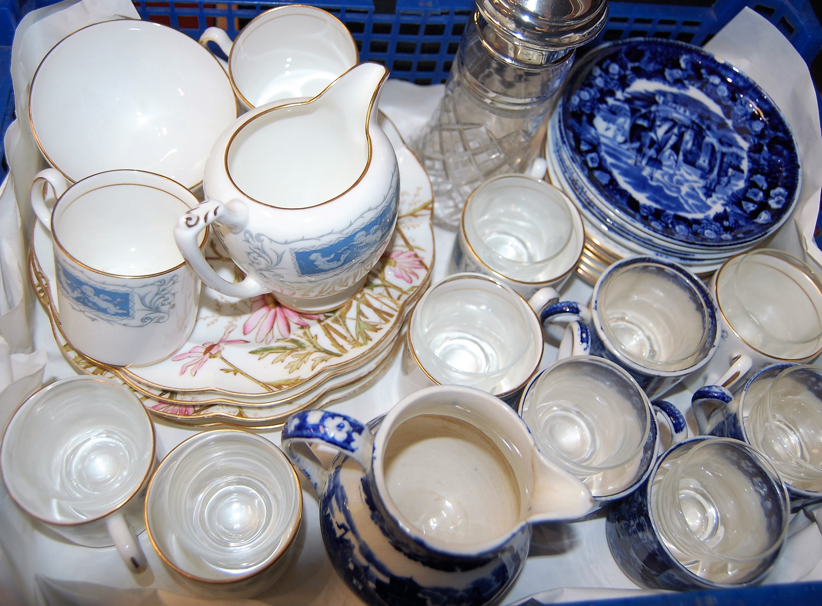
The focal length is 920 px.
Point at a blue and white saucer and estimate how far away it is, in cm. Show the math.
Position in the image: (679, 145)
Edge pixels: (572, 73), (787, 216)
Size in the image = √((787 − 572)² + (216 − 73)²) = 258 px
Physical size ≈ 13.3 cm
Distance = focal length × physical size / size in the image = 920 × 13.3 / 258 = 47.4 cm
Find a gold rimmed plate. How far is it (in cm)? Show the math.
Position in the image: (282, 333)
Edge pixels: (124, 379), (433, 257)
Size in the image = √((433 − 124)² + (379 − 257)²) = 332 px
Physical size ≈ 14.7 cm
Distance = focal length × physical size / size in the image = 920 × 14.7 / 332 = 40.7 cm
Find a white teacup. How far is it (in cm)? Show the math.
Position in the image: (130, 101)
Edge pixels: (29, 99), (237, 104)
Size in the image = √((237 − 29)² + (104 − 99)²) = 208 px
Physical size ≈ 9.8 cm
Distance = focal length × physical size / size in the image = 920 × 9.8 / 208 = 43.3 cm
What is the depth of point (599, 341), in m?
0.413
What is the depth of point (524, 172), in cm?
47.5
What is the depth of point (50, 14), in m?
0.424
